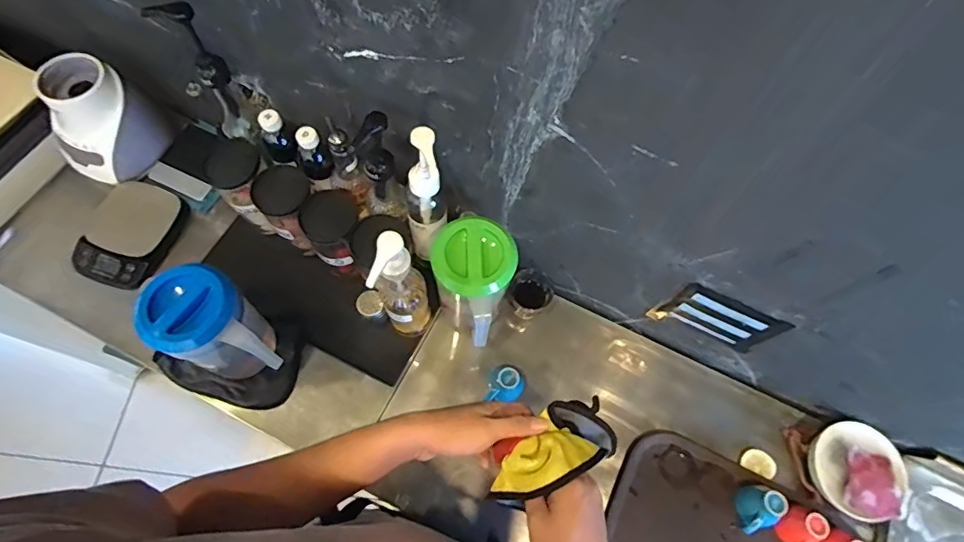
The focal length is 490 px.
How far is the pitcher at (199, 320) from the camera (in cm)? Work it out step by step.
Endpoints: (134, 304), (283, 361)
Actual span ≈ 24.2 cm
Apparent span = √((283 - 134)² + (361 - 304)²) = 160 px
Depth = focal length · actual span / apparent span = 490 · 24.2 / 160 = 74.1 cm
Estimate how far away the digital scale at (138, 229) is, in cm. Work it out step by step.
Endpoints: (159, 186), (102, 283)
Actual span ≈ 21.2 cm
Apparent span = √((159 - 102)² + (283 - 186)²) = 113 px
Depth = focal length · actual span / apparent span = 490 · 21.2 / 113 = 91.9 cm
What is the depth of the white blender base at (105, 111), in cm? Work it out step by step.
Endpoints: (40, 66), (149, 170)
Actual span ≈ 27.7 cm
Apparent span = √((149 - 40)² + (170 - 66)²) = 151 px
Depth = focal length · actual span / apparent span = 490 · 27.7 / 151 = 89.9 cm
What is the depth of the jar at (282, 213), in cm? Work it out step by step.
Endpoints: (298, 168), (302, 252)
Actual span ≈ 14.6 cm
Apparent span = √((302 - 298)² + (252 - 168)²) = 84 px
Depth = focal length · actual span / apparent span = 490 · 14.6 / 84 = 85.2 cm
